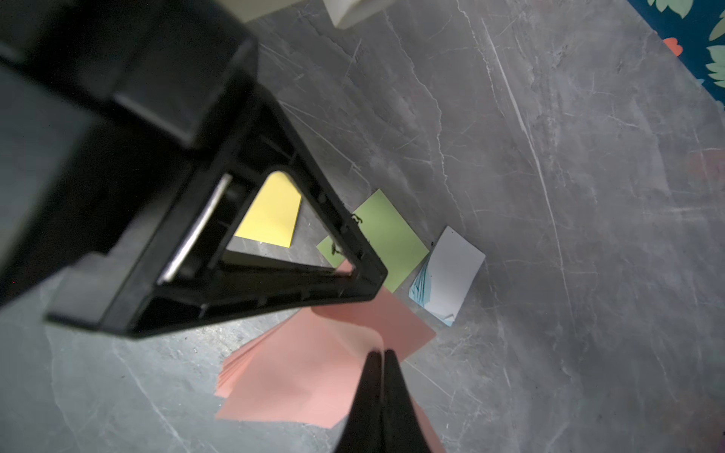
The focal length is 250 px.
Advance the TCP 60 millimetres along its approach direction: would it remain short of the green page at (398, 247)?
Yes
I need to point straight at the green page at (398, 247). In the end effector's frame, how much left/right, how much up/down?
0.9 inches right, then 1.6 inches down
